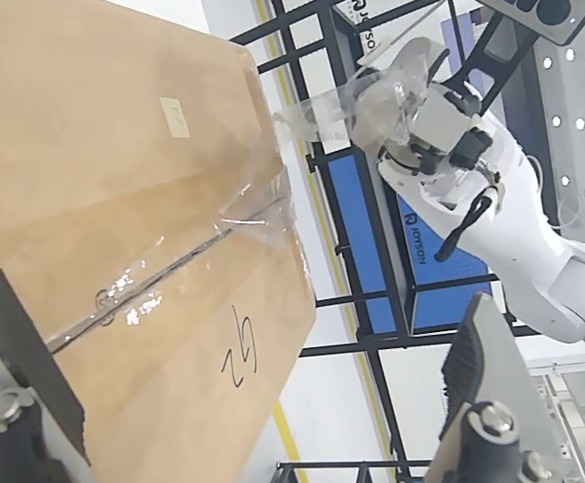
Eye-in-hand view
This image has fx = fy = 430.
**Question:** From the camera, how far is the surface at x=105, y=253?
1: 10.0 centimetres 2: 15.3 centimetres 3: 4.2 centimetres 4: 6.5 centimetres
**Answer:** 2

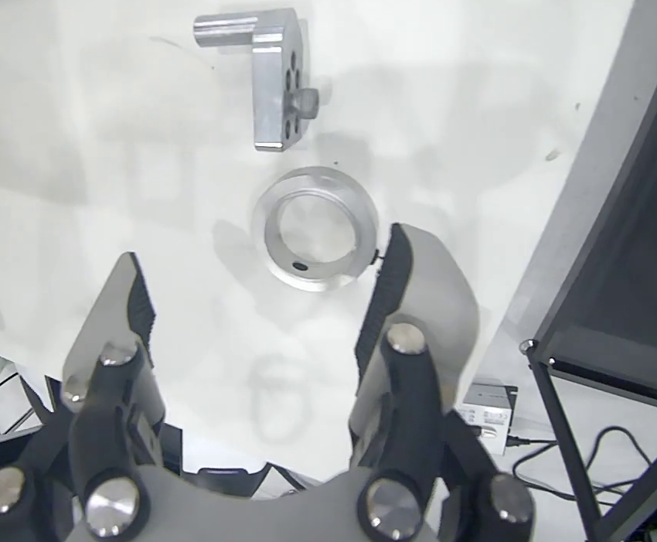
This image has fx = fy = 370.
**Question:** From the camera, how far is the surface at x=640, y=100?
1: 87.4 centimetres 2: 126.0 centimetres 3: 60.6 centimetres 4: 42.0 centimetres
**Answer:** 3

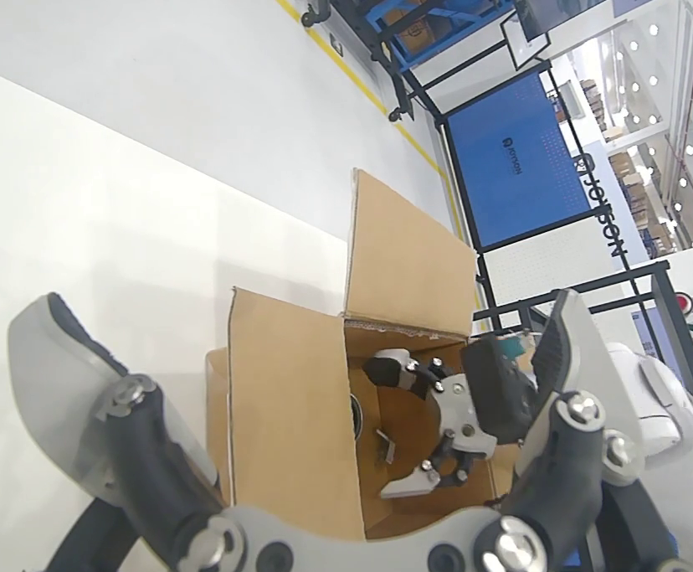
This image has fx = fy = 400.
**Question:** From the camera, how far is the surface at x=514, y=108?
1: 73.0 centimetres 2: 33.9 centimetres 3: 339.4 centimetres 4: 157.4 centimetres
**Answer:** 3

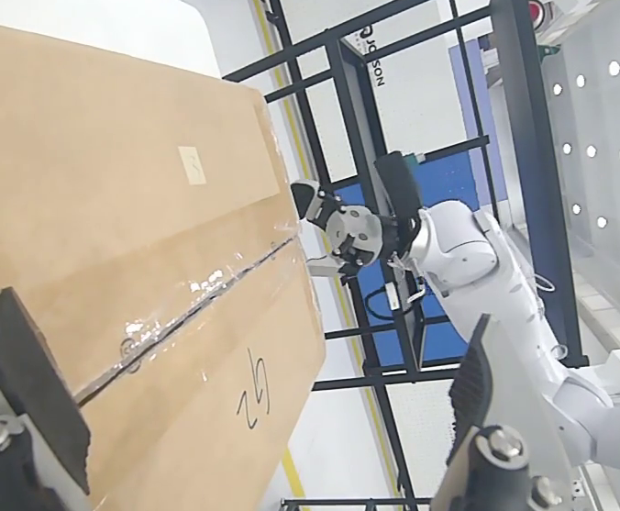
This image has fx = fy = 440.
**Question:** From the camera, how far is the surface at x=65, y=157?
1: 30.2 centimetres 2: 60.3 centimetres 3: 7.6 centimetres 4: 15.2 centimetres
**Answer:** 4

